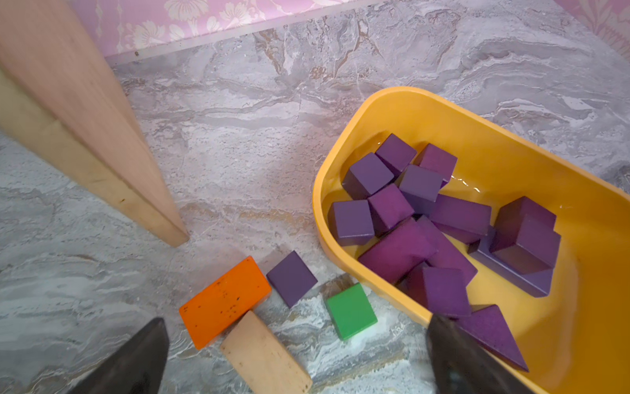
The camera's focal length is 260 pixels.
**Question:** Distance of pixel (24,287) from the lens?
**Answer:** Around 198 millimetres.

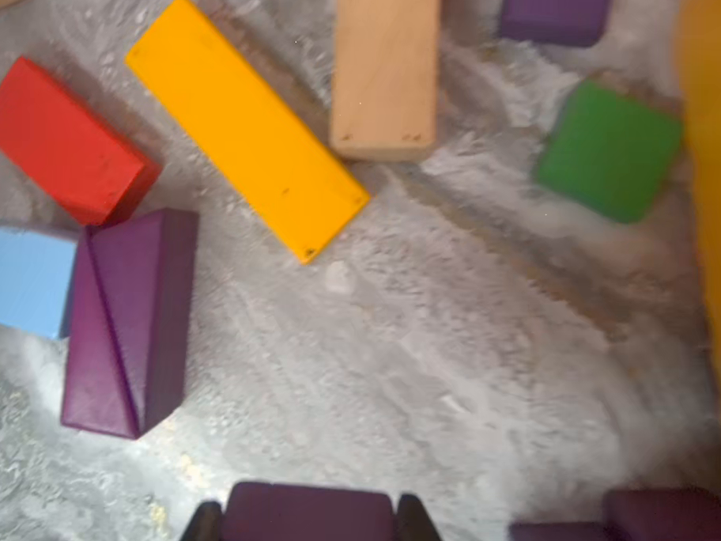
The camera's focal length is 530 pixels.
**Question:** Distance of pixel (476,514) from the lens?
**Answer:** Around 144 millimetres.

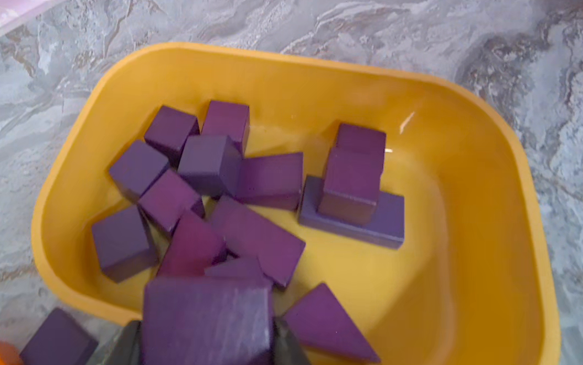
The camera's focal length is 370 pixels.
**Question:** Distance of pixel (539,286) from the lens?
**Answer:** Around 192 millimetres.

